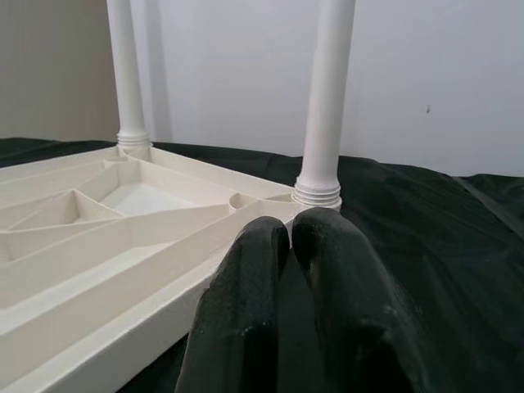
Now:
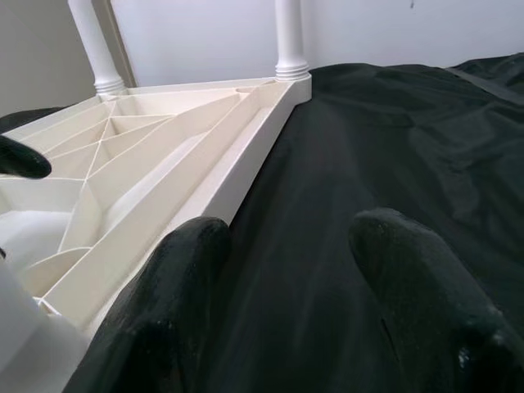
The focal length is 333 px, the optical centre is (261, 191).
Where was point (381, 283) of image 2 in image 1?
on the gripper
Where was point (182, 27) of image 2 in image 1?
[194, 87]
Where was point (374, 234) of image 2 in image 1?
on the gripper
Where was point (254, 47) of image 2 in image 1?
[264, 120]
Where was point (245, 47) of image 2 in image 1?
[255, 118]
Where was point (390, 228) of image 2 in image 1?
on the gripper
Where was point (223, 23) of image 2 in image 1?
[237, 91]
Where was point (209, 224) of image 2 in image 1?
on the gripper
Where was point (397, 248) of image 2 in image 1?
on the gripper
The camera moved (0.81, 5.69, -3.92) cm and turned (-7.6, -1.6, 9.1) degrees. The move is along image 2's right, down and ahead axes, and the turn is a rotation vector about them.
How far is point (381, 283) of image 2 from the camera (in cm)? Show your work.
Same point in image 1: it moves with the camera, so can't triangulate
Depth by eye ≈ 8.4 cm
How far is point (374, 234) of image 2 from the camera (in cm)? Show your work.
Same point in image 1: it moves with the camera, so can't triangulate
Depth by eye ≈ 8.7 cm
